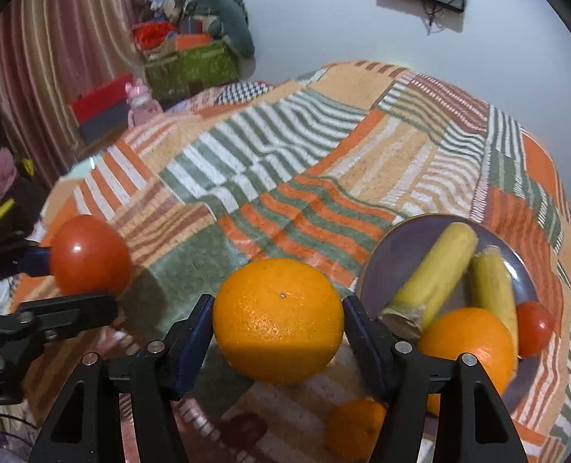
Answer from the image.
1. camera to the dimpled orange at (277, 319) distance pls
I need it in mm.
90 mm
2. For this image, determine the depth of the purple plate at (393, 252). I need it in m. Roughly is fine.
0.17 m
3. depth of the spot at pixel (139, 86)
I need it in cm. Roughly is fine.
61 cm
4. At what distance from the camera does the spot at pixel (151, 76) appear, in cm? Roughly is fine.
108 cm
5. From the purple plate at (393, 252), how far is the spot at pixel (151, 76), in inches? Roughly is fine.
63 in
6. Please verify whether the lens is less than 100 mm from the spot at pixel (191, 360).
yes
